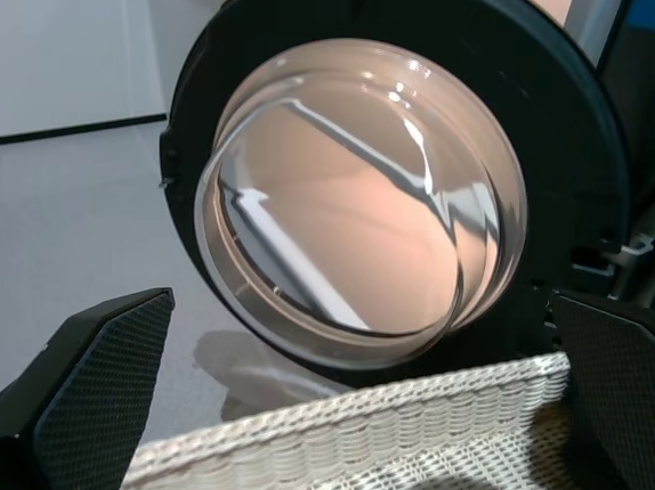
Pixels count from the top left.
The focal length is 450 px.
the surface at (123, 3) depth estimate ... 131.2 cm
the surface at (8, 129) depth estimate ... 139.8 cm
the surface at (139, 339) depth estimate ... 8.9 cm
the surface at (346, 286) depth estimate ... 38.1 cm
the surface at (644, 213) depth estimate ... 34.6 cm
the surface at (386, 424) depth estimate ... 31.2 cm
